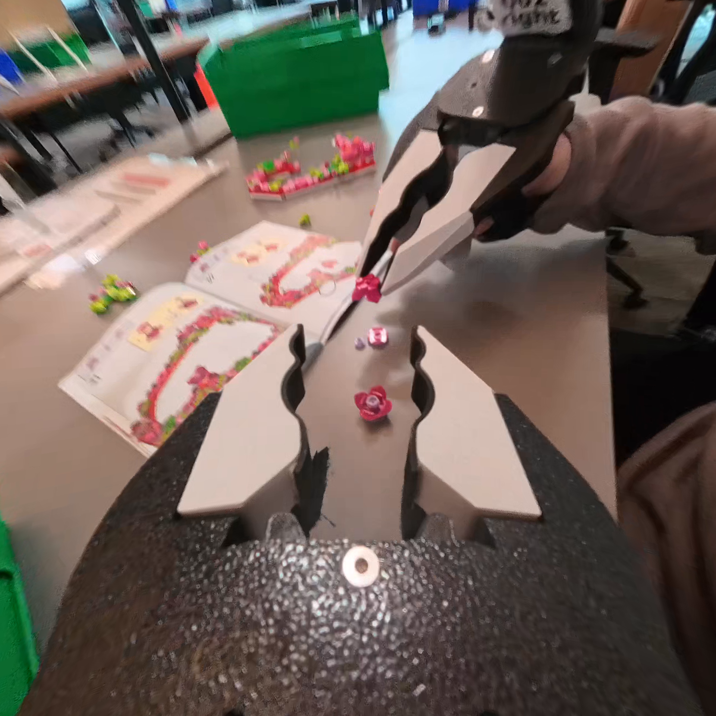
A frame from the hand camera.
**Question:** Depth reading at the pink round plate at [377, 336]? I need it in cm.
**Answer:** ~23 centimeters

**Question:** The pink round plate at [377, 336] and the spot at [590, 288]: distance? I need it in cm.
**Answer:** ~17 centimeters

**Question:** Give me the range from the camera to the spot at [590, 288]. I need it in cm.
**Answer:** ~23 centimeters

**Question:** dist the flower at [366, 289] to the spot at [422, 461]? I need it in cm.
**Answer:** ~13 centimeters

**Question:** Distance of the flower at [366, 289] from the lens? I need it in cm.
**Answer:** ~19 centimeters

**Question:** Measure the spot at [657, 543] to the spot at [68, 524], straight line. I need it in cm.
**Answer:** ~36 centimeters

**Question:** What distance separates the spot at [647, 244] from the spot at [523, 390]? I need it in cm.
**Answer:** ~178 centimeters

